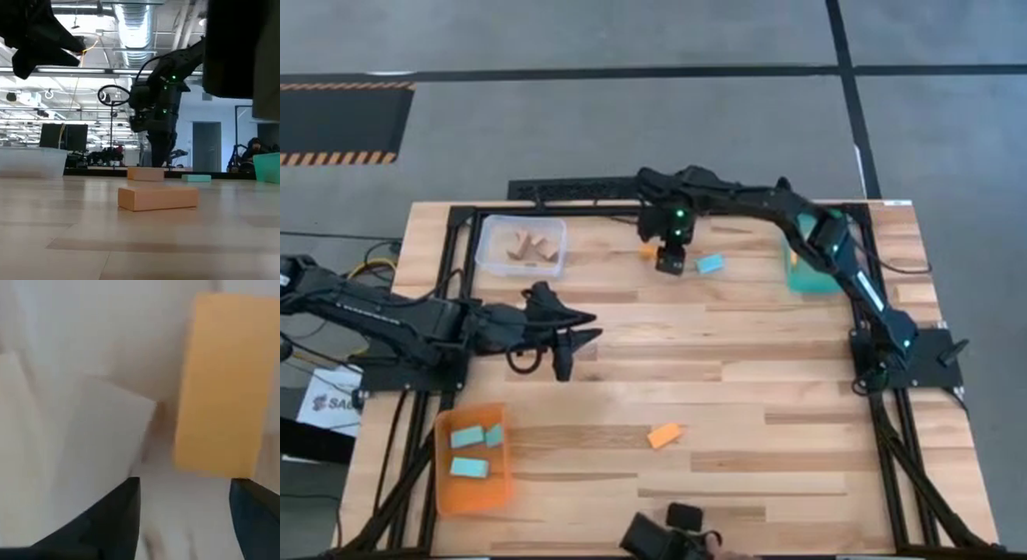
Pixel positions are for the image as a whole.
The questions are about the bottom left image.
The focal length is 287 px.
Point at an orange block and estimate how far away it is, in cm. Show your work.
Position in the image: (230, 394)
Edge pixels: (182, 377), (270, 391)
Apparent size = √((270 - 182)² + (391 - 377)²) = 89 px
True size ≈ 3.0 cm
Distance from the camera = focal length · true size / apparent size = 287 · 3.0 / 89 = 9.7 cm
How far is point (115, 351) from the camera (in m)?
0.13
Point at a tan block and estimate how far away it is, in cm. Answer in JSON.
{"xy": [4, 438], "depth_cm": 14.1}
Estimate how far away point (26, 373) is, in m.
0.13
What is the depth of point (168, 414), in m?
0.13
